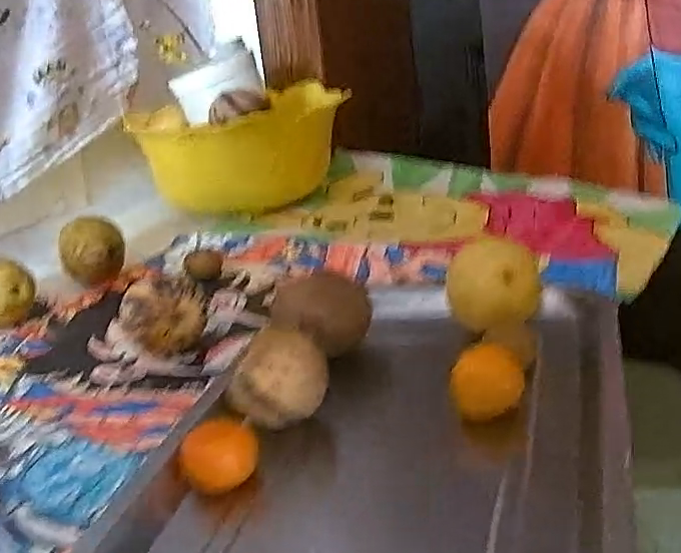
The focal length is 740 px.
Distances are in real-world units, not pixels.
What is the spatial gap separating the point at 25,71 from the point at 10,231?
150 millimetres

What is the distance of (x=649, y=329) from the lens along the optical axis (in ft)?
3.070

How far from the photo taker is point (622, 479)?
0.267 metres

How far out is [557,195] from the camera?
67.0 cm

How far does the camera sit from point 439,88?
0.967 m

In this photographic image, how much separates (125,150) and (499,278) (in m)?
0.490

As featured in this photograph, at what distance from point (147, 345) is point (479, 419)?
19.8 cm

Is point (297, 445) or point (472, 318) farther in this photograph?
point (472, 318)

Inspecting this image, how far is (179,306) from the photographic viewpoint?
0.431m

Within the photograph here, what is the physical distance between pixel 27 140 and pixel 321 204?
0.278 meters

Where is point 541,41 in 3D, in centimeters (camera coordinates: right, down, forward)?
(24.7, -29.8, 87.6)

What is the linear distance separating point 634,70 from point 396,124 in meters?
0.308

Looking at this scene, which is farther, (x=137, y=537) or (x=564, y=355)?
(x=564, y=355)

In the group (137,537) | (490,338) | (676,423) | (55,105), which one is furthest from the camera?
(676,423)

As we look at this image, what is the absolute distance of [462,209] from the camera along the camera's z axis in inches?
26.21

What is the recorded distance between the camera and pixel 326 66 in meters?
0.808

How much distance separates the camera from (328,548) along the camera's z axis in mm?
270

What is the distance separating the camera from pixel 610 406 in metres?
0.317

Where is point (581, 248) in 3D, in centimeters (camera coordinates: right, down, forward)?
(18.7, -2.7, 56.6)

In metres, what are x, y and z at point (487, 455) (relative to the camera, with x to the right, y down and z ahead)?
(0.065, 0.076, 0.317)

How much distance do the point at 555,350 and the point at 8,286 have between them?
36.1 cm

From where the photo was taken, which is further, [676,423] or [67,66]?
[676,423]

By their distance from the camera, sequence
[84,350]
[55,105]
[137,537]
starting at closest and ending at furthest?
[137,537]
[84,350]
[55,105]
